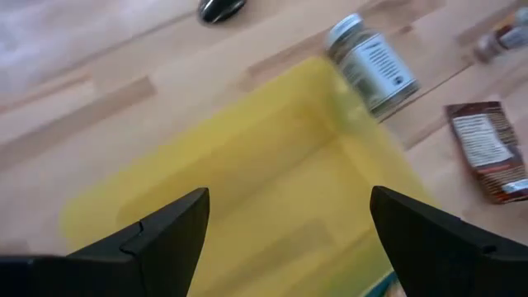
the jar lid near 352,21 lateral side vs the fingertips = right
the jar lid near 352,21 depth (from camera) (millimetres) = 283
wrist cam up-down from the gripper axis to the jar lid near 352,21 (millimetres) = 89 up
